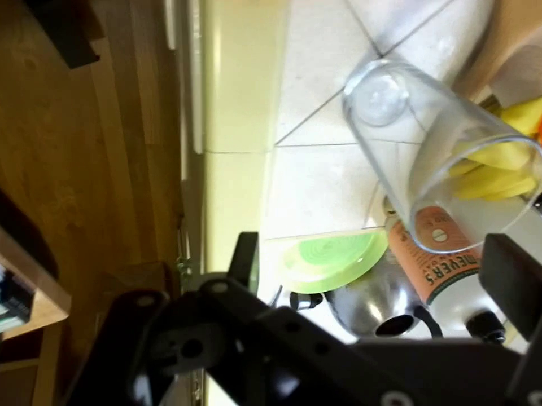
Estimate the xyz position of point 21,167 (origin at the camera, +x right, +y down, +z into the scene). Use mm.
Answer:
(-743, -106, 1278)

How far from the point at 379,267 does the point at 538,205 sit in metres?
0.177

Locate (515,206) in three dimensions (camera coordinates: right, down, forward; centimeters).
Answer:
(23.2, 0.3, 38.2)

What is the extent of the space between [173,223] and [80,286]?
45.8 centimetres

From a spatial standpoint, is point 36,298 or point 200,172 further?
point 36,298

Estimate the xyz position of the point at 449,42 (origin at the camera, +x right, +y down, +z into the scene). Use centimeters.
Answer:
(13.6, -12.3, 31.0)

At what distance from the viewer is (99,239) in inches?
60.45

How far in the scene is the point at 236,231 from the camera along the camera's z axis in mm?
388

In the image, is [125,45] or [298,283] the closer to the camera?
[298,283]

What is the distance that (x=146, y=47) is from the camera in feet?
3.738

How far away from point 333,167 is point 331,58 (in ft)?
0.334

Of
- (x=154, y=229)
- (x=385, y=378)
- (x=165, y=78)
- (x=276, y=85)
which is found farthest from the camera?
(x=154, y=229)

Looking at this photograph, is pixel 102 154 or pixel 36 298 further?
pixel 102 154

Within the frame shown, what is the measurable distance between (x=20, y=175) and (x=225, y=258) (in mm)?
1143

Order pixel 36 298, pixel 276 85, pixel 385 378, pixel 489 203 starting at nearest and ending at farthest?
1. pixel 385 378
2. pixel 276 85
3. pixel 489 203
4. pixel 36 298

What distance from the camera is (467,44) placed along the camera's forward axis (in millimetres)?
315

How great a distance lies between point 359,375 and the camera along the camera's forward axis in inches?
2.89

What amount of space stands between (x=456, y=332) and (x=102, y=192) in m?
1.273

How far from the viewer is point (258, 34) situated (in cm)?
27.1

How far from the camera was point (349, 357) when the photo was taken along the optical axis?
80mm

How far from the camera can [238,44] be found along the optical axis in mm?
272

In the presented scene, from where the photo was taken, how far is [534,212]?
15.17 inches

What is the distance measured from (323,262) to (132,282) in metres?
1.352
